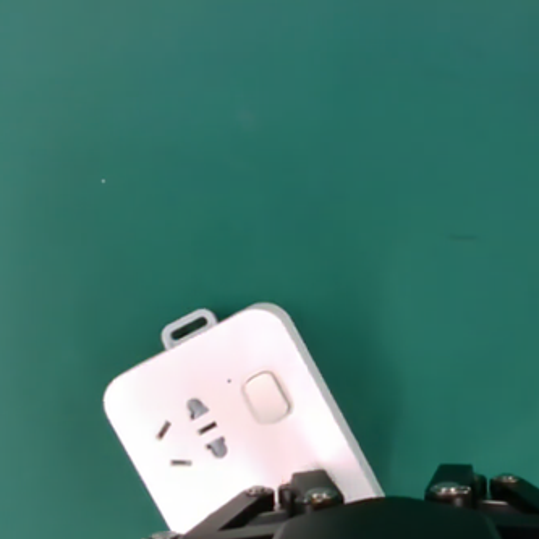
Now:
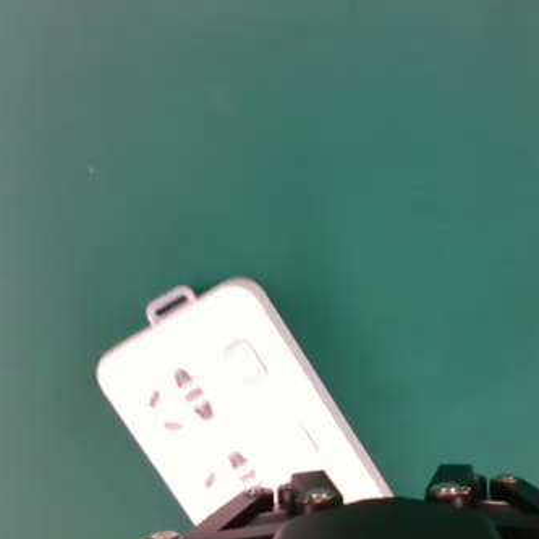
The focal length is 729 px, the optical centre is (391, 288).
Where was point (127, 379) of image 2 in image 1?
[134, 405]
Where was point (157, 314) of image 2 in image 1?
[173, 337]
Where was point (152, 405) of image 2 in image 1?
[161, 437]
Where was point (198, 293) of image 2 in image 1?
[219, 317]
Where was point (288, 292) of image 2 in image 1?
[317, 321]
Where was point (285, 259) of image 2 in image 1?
[315, 286]
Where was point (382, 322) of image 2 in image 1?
[417, 360]
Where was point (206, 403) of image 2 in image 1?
[220, 440]
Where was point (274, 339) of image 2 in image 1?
[299, 370]
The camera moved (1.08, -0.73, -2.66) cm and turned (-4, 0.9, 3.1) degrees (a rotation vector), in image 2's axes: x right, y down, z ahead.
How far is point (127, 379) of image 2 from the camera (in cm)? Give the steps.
In image 1: (134, 405)
Lens distortion: small
With the camera's turn undone = (134, 405) rotated by (4, -0.9, -3.1) degrees = (129, 368)
Shift in y = 368 - 379 = -11 px
Pixels from centre = 368 - 288 = 80 px
Depth = (focal length * move down - pixels from centre * move ahead) / shift = (729 * (-0.73) - 80 * (-2.66)) / (-11) = (-532.17 - (-212.8)) / (-11) = -319.37 / (-11) = 29.0 cm
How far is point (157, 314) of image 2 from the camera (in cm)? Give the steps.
In image 1: (173, 337)
Lens distortion: small
With the camera's turn undone = (173, 337) rotated by (4, -0.9, -3.1) degrees = (163, 298)
Shift in y = 298 - 314 = -16 px
Pixels from centre = 298 - 288 = 10 px
Depth = (focal length * move down - pixels from centre * move ahead) / shift = (729 * (-0.73) - 10 * (-2.66)) / (-16) = (-532.17 - (-26.6)) / (-16) = -505.57 / (-16) = 31.6 cm
